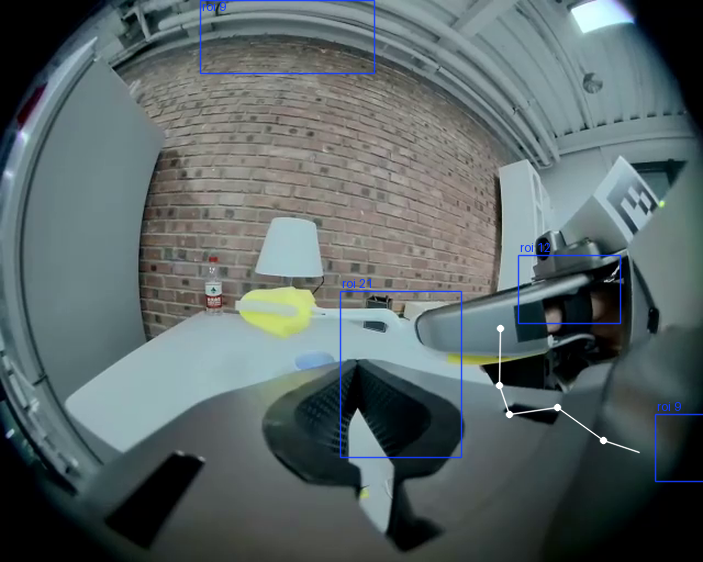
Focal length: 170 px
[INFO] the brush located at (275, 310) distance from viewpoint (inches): 5.6
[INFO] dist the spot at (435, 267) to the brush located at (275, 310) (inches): 36.0
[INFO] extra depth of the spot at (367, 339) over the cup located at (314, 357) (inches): 10.0
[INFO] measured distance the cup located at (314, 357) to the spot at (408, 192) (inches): 33.1
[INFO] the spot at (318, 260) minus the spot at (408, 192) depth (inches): -10.2
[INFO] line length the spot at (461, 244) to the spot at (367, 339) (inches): 33.6
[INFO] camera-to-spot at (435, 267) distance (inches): 34.5
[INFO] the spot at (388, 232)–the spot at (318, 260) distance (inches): 15.9
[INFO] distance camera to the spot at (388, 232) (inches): 30.0
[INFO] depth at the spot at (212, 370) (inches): 10.2
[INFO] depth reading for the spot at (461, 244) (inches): 36.6
